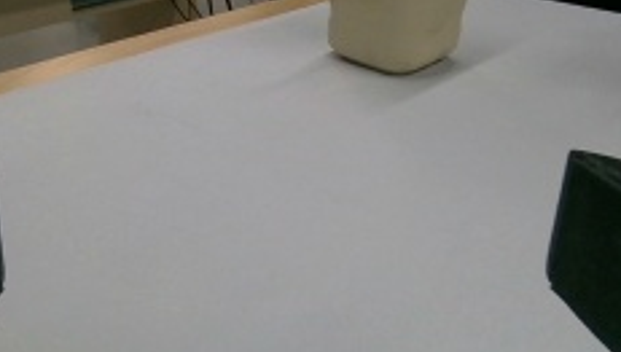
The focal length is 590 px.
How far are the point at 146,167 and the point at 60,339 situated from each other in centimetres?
12.4

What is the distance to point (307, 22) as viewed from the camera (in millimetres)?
546

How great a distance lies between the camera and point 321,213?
0.952ft

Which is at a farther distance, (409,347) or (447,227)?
(447,227)

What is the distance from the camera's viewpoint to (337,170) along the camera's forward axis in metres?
0.325

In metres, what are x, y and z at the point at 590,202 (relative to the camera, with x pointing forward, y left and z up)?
(0.092, -0.039, -0.004)

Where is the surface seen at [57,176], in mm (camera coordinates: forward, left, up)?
(302, 138, 0)

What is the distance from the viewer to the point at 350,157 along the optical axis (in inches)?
13.27

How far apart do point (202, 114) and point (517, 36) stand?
0.300 meters

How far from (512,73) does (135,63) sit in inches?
11.17

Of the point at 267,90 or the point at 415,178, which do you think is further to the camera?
the point at 267,90

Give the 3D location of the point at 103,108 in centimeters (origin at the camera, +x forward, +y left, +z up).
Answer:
(37.5, 13.9, 4.5)

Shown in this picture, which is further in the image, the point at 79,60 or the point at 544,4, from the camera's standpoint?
the point at 544,4

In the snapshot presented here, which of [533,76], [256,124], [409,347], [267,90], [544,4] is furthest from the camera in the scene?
[544,4]

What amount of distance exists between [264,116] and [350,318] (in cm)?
17.6

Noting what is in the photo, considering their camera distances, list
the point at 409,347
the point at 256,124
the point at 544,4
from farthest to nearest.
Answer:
the point at 544,4 → the point at 256,124 → the point at 409,347

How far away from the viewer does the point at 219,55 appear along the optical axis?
1.530 ft

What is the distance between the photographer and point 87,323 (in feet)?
0.715

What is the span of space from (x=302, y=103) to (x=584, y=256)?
310 mm

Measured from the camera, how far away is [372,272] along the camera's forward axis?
25.7 centimetres

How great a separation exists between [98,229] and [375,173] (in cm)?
14.8

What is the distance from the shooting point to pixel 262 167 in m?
0.322

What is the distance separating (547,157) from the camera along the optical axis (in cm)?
34.9
